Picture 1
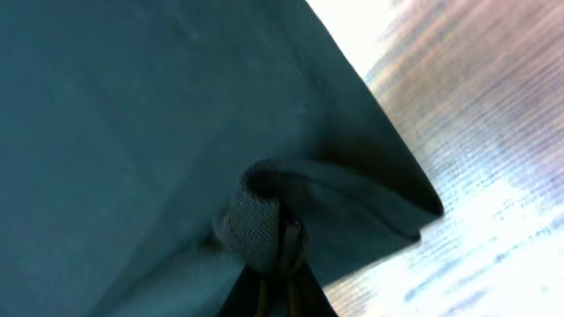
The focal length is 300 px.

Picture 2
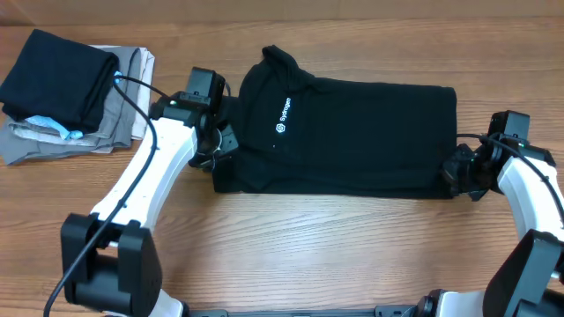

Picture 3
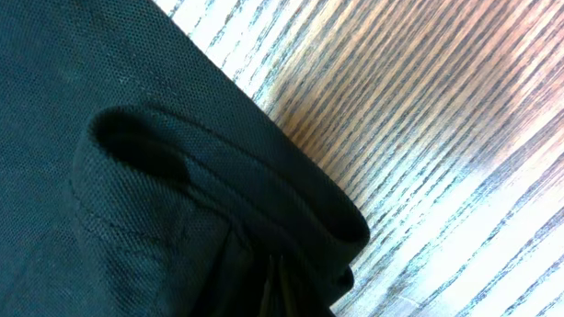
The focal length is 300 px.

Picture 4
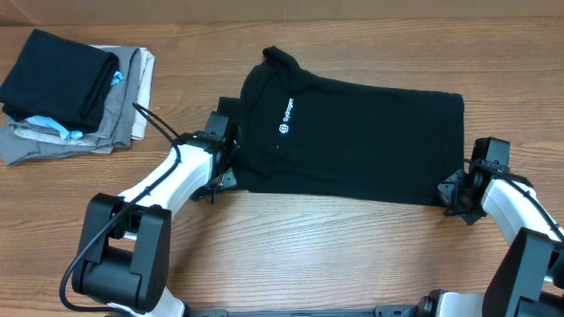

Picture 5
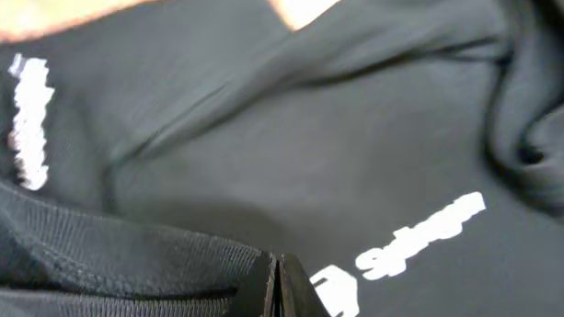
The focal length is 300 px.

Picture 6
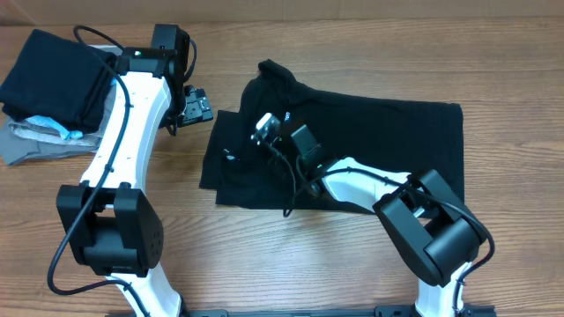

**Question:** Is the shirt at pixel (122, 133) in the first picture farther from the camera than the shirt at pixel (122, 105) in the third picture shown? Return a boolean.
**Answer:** true

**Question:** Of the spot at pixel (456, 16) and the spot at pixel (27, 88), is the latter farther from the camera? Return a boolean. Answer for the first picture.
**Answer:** true

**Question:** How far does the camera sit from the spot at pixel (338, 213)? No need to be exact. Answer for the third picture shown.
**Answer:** 4 in

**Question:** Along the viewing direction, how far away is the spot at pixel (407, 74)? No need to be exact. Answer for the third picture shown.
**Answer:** 3 in

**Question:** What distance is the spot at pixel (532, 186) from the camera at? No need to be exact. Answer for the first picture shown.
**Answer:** 5 in

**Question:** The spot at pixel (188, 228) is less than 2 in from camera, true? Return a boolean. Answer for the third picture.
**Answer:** false

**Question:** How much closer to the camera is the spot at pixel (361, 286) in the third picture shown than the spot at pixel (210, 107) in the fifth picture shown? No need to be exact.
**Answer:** 1 in

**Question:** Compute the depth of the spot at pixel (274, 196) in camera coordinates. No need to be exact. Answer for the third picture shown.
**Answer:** 4 in

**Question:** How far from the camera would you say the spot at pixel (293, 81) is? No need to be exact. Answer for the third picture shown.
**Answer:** 3 in

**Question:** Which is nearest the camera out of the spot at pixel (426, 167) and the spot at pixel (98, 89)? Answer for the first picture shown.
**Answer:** the spot at pixel (426, 167)

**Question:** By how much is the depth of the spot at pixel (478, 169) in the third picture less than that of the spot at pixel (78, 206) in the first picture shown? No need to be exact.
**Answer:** 4 in

